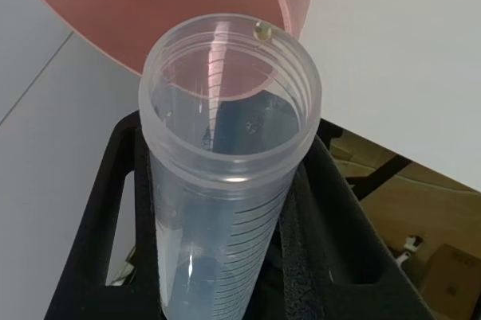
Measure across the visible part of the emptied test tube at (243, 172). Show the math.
Actual size ≈ 3.1 cm
Opposite edges: (150, 183), (296, 167)
Apparent size = √((296 - 150)² + (183 - 167)²) = 147 px
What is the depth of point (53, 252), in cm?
55.9
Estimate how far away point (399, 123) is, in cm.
32.6
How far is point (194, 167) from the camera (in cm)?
9.8
